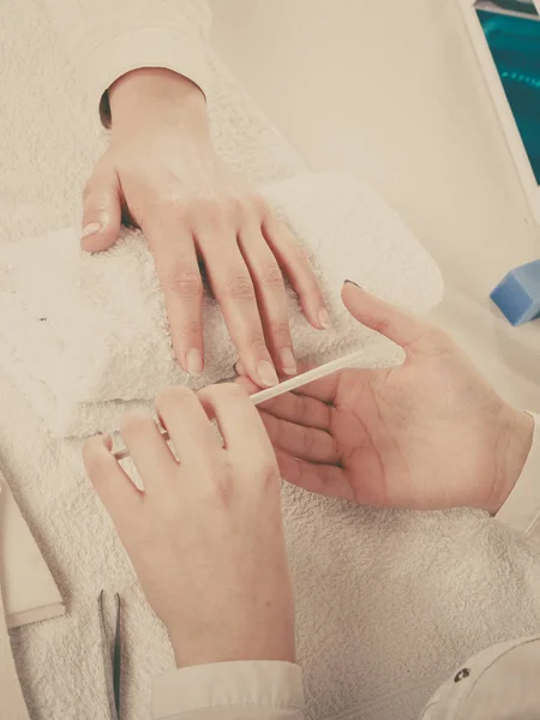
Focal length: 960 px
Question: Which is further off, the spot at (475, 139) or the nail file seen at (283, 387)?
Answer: the spot at (475, 139)

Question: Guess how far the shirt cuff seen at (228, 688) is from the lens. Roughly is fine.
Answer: 49cm

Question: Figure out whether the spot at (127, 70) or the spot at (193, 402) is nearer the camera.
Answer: the spot at (193, 402)

